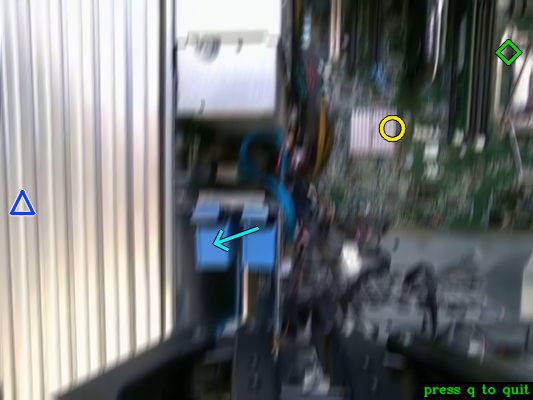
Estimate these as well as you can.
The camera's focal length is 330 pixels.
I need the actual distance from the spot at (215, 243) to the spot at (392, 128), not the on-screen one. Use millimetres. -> 211
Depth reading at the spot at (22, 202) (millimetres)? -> 400
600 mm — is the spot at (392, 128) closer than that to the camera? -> yes
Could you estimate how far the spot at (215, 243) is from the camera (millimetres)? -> 218
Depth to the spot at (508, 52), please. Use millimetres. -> 313
